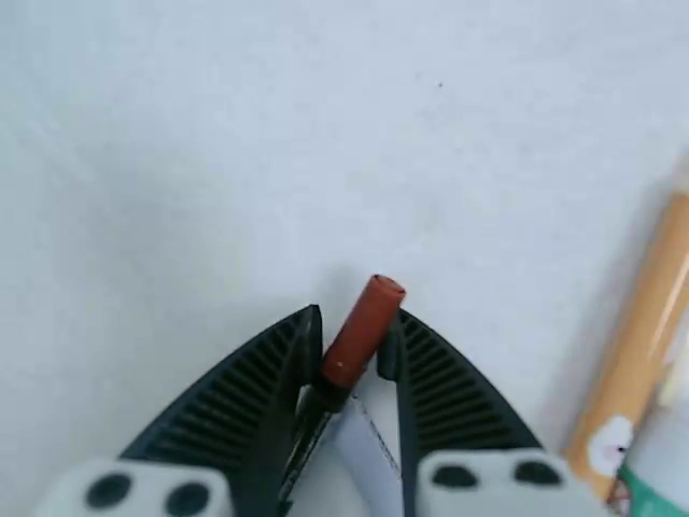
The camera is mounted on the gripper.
- From where the camera sits, does the red-capped pen at column 364, row 318 lie nearer than the spot at column 227, row 125?
- yep
- depth check: the spot at column 416, row 431 beyond the spot at column 556, row 105?
- nope
- For this image, determine the depth of the spot at column 493, row 164.
- 13.4 cm
- Work out how far the spot at column 29, row 114 is from the camera's viewpoint.
- 15.5 cm
- depth of the spot at column 68, row 140
- 15.3 cm
- How far is the spot at column 671, row 317 from me, looking through this camera?
- 12.2 cm
